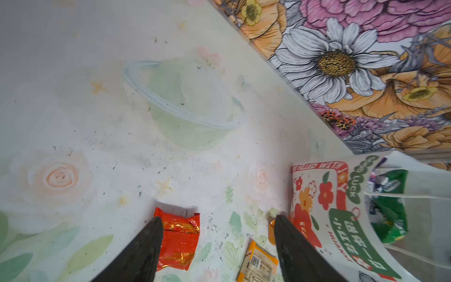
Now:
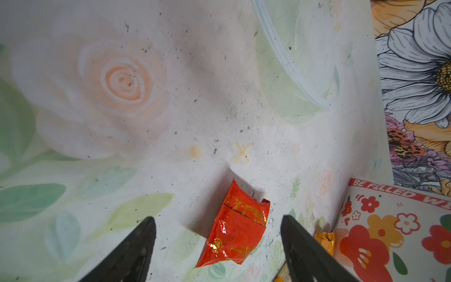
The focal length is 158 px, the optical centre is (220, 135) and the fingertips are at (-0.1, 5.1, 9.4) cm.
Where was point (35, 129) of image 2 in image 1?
[8, 225]
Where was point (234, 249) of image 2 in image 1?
[168, 257]
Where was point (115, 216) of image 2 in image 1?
[71, 262]
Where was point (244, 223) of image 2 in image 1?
[173, 236]
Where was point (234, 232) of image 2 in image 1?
[165, 245]
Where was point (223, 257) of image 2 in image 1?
[160, 266]
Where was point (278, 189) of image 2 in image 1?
[211, 201]
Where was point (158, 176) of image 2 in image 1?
[98, 225]
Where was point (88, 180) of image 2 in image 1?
[47, 244]
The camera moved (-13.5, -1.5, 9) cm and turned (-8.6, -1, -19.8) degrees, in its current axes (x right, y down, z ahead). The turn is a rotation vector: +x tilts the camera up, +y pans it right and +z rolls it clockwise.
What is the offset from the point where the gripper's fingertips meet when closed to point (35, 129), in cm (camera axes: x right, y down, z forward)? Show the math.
Same point in image 1: (8, 225)
Lens distortion: small
Without the rotation = (8, 225) rotated by (8.6, 1, 19.8) degrees = (10, 125)
Shift in x = 10 - 35 = -25 px
Pixels from centre = 10 - 220 = -210 px
Depth = (focal length * move right - pixels from centre * move ahead) / shift = (158 * (-13.5) - (-210) * 9) / (-25) = (-2133 - (-1890)) / (-25) = -243 / (-25) = 9.7 cm
Right of the camera = (x - centre x) * depth / focal length = (35 - 220) * 9.7 / 158 = -11.4 cm
Down from the camera = (y - centre y) * depth / focal length = (129 - 135) * 9.7 / 158 = -0.4 cm
Offset = (right, down, depth) - fingertips = (-11.4, -0.4, 9.7) - (-0.1, 5.1, 9.4) = (-11.3, -5.5, 0.3) cm
Would closing now pinch that exact spot? no
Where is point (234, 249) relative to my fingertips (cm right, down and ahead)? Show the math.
Same point in image 1: (168, 257)
Lens distortion: small
Without the rotation = (168, 257) rotated by (8.6, 1, 19.8) degrees = (144, 201)
Shift in x = 144 - 234 = -90 px
Pixels from centre = 144 - 220 = -76 px
Depth = (focal length * move right - pixels from centre * move ahead) / shift = (158 * (-13.5) - (-76) * 9) / (-90) = (-2133 - (-684)) / (-90) = -1449 / (-90) = 16.1 cm
Right of the camera ~ 1.5 cm
Down from the camera ~ 10.8 cm
Offset = (right, down, depth) - fingertips = (1.5, 10.8, 16.1) - (-0.1, 5.1, 9.4) = (1.6, 5.7, 6.7) cm
Would closing now pinch that exact spot? no
